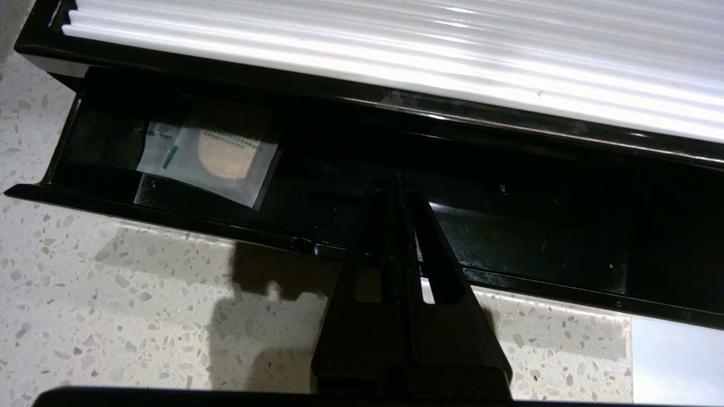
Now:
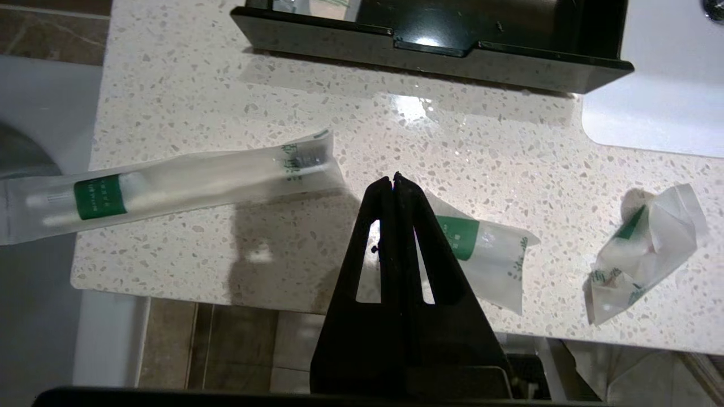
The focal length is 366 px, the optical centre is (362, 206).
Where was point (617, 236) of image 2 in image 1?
out of view
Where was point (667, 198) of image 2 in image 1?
out of view
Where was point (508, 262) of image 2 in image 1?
out of view
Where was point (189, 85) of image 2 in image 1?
out of view
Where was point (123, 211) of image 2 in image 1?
out of view
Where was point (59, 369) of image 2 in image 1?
out of view
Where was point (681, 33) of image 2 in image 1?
out of view
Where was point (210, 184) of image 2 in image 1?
out of view
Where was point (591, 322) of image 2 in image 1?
out of view
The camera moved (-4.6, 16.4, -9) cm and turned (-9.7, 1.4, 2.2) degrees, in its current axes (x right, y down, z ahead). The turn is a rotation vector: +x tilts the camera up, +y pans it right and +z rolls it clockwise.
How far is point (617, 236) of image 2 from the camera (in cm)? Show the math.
Same point in image 1: out of view, so can't triangulate
Depth ~ 23.2 cm
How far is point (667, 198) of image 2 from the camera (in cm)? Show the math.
Same point in image 1: out of view, so can't triangulate
Depth ~ 21.0 cm
